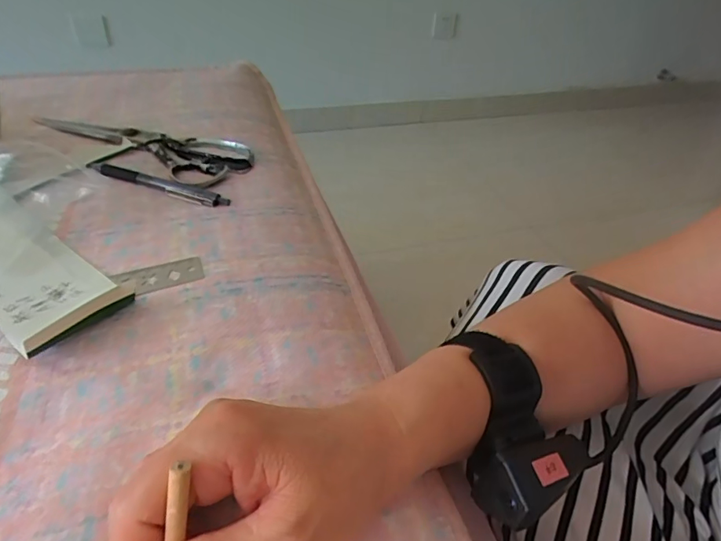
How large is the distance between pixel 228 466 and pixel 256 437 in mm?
14

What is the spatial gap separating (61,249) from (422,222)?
1191mm

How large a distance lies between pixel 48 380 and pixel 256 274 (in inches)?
5.57

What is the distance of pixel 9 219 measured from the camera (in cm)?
37.0

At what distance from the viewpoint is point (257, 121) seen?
57.3 centimetres

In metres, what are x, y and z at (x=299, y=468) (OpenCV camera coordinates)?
(-0.024, 0.076, 0.178)

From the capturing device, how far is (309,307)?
32.5 centimetres

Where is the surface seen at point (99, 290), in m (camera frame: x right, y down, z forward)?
(-0.180, 0.014, 0.321)

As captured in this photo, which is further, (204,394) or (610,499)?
(610,499)

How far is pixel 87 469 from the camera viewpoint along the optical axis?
228 mm

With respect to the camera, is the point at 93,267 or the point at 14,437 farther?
the point at 93,267

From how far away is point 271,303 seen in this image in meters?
0.32

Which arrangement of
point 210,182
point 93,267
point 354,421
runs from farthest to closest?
point 210,182 > point 93,267 > point 354,421

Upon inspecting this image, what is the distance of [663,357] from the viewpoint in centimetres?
29.6

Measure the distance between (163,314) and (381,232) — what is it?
1.17 meters

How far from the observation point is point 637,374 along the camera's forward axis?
30.8cm

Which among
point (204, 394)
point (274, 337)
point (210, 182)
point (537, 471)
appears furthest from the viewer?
point (210, 182)

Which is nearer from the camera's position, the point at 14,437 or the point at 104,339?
the point at 14,437

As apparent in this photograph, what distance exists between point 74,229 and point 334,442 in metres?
0.31

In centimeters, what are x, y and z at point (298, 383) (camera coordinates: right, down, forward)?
(-3.7, 6.8, 28.0)

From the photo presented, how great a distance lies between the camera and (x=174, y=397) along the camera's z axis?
26.5 cm

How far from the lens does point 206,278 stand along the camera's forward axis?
335 mm

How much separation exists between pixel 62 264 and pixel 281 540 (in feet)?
0.91
